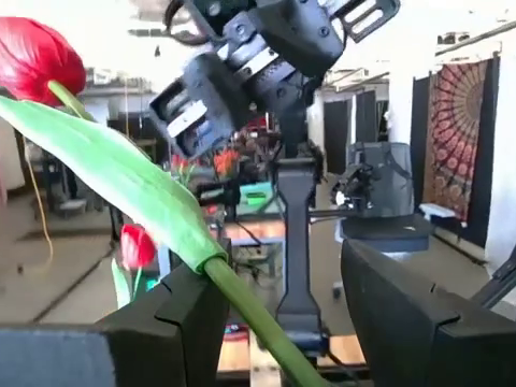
How much further along its pointing direction must the tool tip go to reach the level of the red tulip located at [139, 248]?
Around 22.8 cm to go.
How far does the red tulip located at [139, 248] sit to either side of the jaws?
That's 13.7 cm to the left.
